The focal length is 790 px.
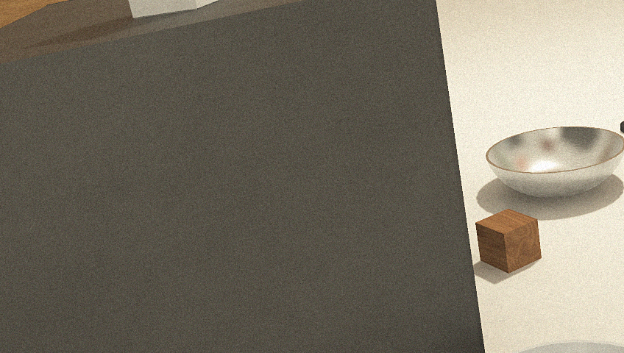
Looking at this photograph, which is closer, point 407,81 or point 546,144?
point 407,81

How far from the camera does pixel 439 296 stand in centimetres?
50.5

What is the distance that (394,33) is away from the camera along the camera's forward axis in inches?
17.69

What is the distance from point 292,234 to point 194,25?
0.138 meters

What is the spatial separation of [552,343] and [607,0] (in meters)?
1.459

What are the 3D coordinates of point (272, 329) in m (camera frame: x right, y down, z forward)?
(-0.025, 0.098, 0.502)

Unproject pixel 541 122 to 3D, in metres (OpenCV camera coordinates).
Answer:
(0.310, -0.073, 1.068)

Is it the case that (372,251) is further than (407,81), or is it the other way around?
(372,251)

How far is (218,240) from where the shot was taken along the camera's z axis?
1.572 ft

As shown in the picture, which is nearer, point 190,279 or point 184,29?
point 184,29

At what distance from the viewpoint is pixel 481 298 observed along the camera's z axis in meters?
0.665

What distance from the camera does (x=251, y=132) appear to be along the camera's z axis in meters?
0.460

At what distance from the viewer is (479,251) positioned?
72.7 cm

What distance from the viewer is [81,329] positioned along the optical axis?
1.605 feet

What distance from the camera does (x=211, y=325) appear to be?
0.497 m

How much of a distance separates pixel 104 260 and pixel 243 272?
8.4 cm

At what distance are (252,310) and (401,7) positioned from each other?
0.677 ft
